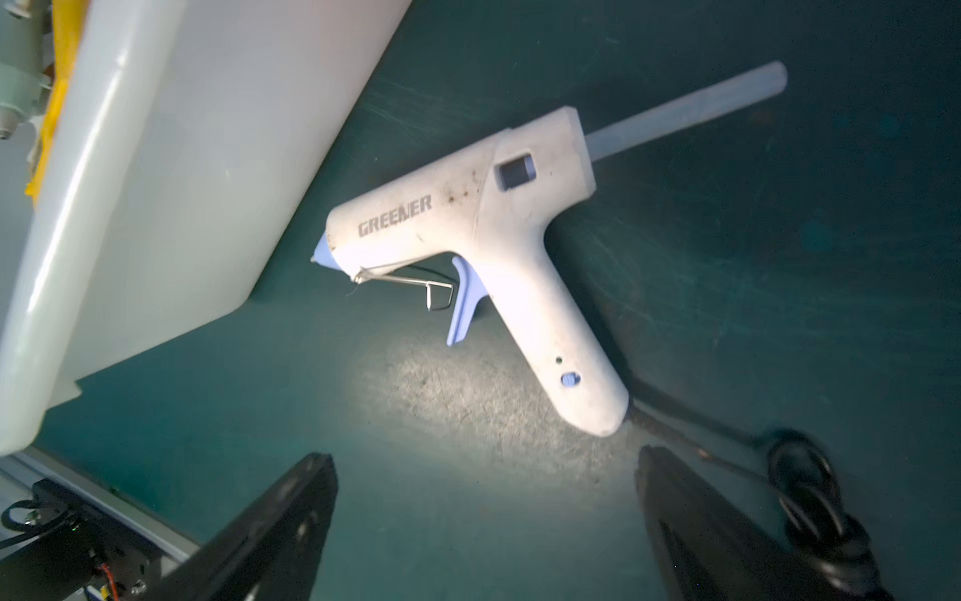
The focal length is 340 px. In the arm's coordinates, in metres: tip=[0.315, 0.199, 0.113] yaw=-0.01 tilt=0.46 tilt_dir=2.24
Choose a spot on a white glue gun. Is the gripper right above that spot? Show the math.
White glue gun: pixel (475, 205)
Going straight down, the gripper lands at: (529, 376)
Error right in the image ≈ -0.024 m
Error up in the image ≈ 0.078 m
Image right, in the arm's axes = (cos(yaw), sin(yaw)) = (cos(-0.01), sin(-0.01)) = (1.000, -0.010)
Image up, in the arm's axes = (-sin(yaw), cos(yaw)) = (0.010, 1.000)
Move = error right * image right + error up * image up = -0.024 * (1.000, -0.010) + 0.078 * (0.010, 1.000) = (-0.023, 0.078) m
New position = tip + move = (0.315, 0.199) + (-0.023, 0.078) = (0.292, 0.277) m
Distance to move = sqrt((-0.023)^2 + 0.078^2) = 0.081 m
Lined up (within 0.02 m)? 0.081 >= 0.02, so no
